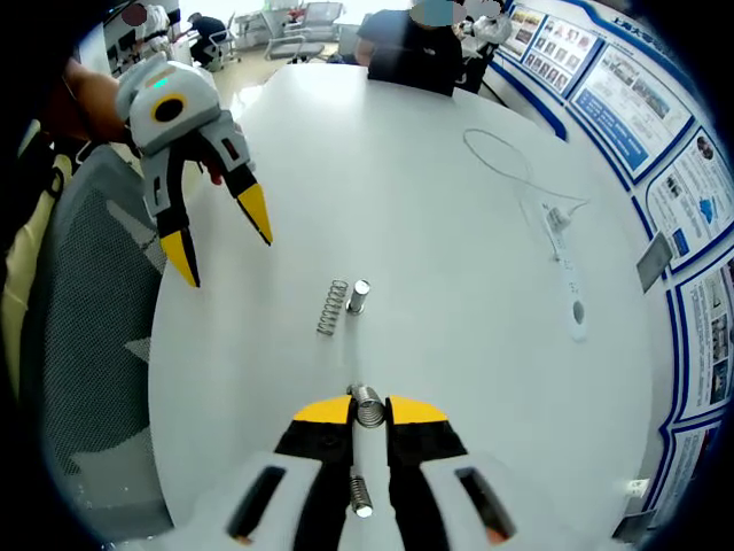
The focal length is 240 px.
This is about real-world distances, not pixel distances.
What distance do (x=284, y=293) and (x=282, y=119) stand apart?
1.030 ft

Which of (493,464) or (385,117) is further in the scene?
(385,117)

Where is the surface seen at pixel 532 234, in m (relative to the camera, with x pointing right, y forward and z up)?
(0.262, 0.325, 0.079)

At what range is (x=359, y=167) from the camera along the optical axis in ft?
0.996

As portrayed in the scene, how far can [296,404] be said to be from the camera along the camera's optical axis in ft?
0.623

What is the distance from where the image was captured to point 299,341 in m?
0.211

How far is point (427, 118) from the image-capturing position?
1.291ft

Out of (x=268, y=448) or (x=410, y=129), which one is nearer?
(x=268, y=448)

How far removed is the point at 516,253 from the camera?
30.1 cm

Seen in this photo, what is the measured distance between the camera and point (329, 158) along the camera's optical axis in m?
0.301

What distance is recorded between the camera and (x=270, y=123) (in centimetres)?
31.8

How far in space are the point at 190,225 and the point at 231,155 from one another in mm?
141

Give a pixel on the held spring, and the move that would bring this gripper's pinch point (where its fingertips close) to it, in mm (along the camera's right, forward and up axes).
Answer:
[367, 408], offset (-6, -12, -3)

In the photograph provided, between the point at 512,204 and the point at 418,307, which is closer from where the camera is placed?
the point at 418,307

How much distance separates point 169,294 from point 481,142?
57.4 centimetres

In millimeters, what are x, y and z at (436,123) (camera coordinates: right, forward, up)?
(129, 393, 318)

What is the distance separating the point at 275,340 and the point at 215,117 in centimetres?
20.8

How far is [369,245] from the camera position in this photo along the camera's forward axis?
260mm
